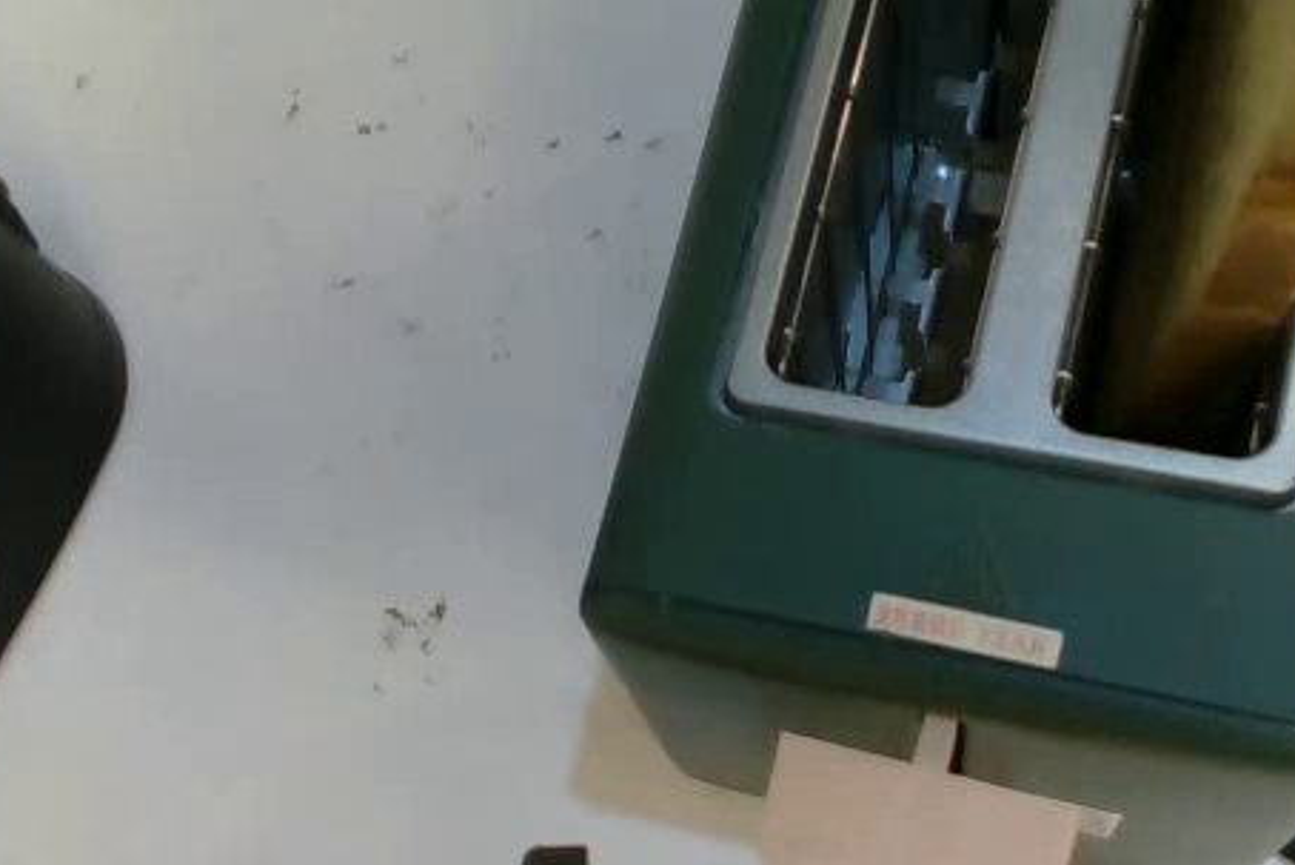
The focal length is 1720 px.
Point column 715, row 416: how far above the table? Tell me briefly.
It's 6.3 in up.

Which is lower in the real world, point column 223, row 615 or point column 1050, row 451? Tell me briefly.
It's point column 223, row 615.

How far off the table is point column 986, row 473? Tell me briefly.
Its height is 6.3 in.

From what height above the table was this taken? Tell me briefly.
The camera is at 16.8 in.

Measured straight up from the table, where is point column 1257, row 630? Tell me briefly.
Its height is 6.3 in.

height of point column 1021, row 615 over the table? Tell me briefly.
Its height is 6.3 in.

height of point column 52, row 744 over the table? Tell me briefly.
It's 0.0 in up.

